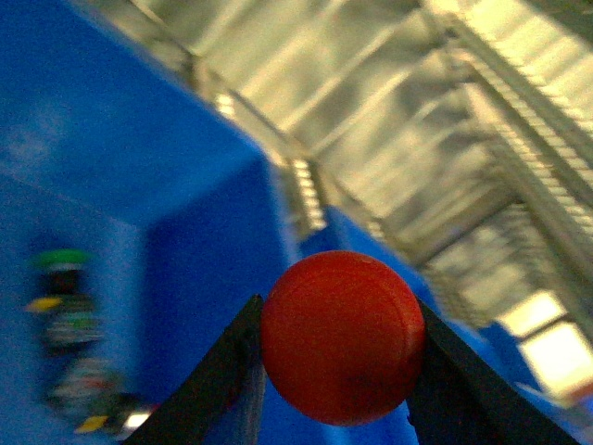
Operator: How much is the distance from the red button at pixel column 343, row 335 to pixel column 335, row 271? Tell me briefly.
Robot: I'd say 14 mm.
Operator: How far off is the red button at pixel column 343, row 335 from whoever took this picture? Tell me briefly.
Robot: It's about 79 mm away.
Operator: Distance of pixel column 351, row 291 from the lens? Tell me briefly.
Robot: Depth: 80 mm.
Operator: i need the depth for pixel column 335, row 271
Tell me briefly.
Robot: Roughly 83 mm.
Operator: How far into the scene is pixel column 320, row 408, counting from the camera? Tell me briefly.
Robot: Depth: 80 mm.
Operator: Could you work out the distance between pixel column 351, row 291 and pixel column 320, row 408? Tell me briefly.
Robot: Roughly 26 mm in a straight line.
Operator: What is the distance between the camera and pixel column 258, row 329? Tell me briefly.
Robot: 83 mm.
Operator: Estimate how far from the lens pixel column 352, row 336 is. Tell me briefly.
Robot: Its depth is about 79 mm.
